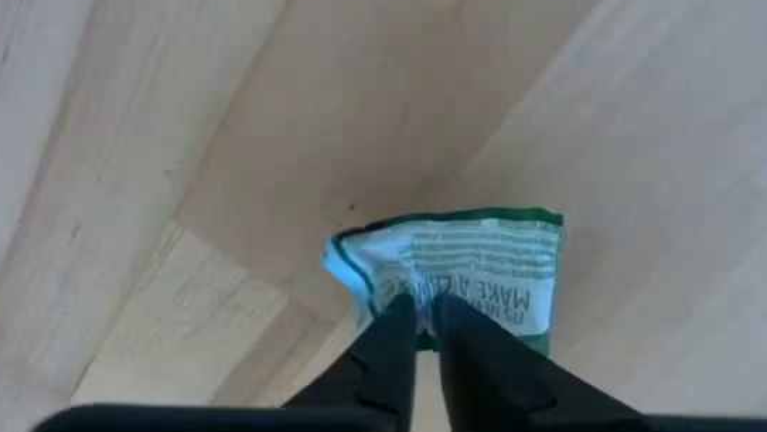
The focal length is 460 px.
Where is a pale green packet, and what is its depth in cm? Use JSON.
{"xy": [476, 254], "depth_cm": 8.6}
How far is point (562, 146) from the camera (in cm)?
8.4
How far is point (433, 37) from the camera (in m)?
0.08
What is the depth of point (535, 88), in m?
0.08
